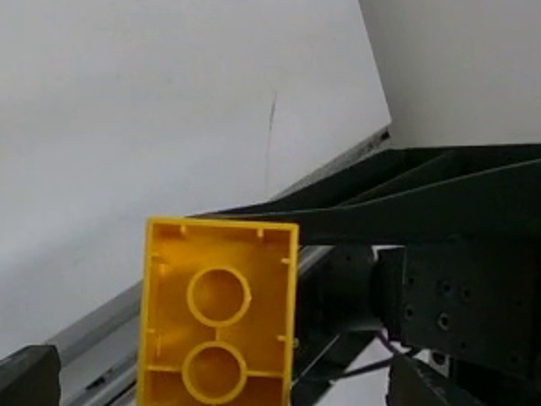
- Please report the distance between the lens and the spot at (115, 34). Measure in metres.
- Close to 0.528 metres.
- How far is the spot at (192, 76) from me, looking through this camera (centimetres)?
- 59.1 centimetres from the camera.
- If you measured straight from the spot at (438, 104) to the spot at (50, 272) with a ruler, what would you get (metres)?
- About 0.574 metres.
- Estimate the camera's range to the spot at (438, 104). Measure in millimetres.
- Its depth is about 886 millimetres.
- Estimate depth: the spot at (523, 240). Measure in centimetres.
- Approximately 19.2 centimetres.
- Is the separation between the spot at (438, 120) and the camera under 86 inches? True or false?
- true
